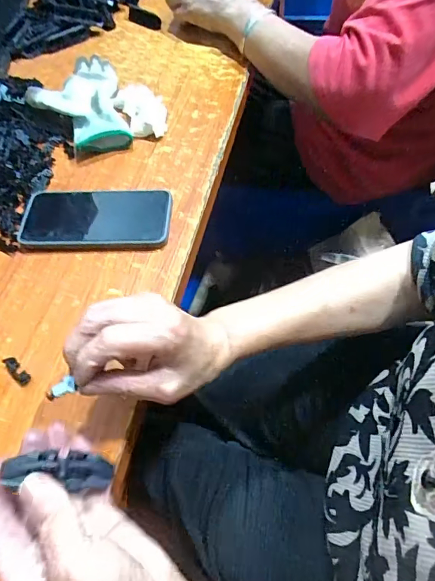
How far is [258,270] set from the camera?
3.604 feet

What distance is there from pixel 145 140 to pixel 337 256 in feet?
1.63

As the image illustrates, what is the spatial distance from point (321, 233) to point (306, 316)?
67.5cm

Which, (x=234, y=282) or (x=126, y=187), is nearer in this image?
(x=126, y=187)

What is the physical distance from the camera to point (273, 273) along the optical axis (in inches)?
43.37

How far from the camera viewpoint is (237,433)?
0.48 meters

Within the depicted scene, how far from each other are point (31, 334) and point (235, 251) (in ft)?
2.29

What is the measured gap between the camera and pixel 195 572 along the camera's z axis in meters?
0.41

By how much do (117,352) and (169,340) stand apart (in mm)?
36

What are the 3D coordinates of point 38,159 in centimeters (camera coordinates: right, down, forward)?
(-22.7, -16.7, 52.9)

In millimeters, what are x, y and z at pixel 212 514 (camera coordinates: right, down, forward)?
(-6, 239, 445)

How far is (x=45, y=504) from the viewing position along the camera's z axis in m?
0.25

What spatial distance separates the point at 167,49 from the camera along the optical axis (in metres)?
0.66

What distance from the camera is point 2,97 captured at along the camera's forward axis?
582 mm

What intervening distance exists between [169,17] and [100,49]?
0.404 ft

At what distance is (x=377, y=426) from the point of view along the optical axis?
0.36 m

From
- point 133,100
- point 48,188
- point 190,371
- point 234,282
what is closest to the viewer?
point 190,371

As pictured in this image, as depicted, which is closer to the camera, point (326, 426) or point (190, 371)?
point (190, 371)

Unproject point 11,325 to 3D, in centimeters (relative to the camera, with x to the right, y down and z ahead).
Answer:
(-20.5, 3.5, 41.4)

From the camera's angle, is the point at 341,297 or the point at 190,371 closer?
the point at 190,371

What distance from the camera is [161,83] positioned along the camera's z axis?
0.61 m

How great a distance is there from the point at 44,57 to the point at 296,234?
0.62 metres

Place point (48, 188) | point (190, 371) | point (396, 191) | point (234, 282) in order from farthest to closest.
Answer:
1. point (234, 282)
2. point (396, 191)
3. point (48, 188)
4. point (190, 371)
